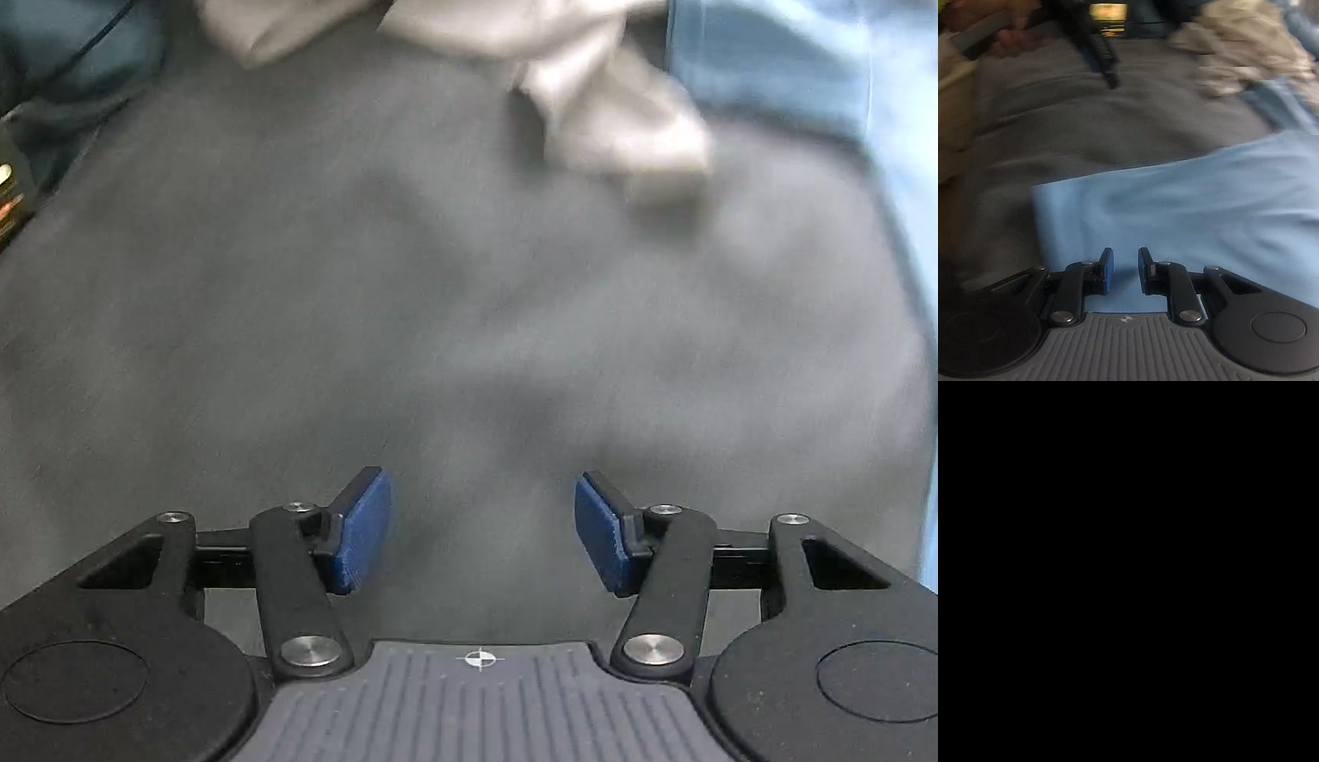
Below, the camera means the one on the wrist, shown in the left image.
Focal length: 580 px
The surface at (565, 87) sits 0.23 m from the camera.
Of the two, the surface at (368, 136) and the surface at (774, 363), the one nearest the camera is the surface at (774, 363).
Subtracting the depth of the surface at (153, 626) from that of the surface at (131, 44) gives 0.18 m.
The direct distance between the surface at (368, 136) and the surface at (565, 87) works out to 0.09 m.
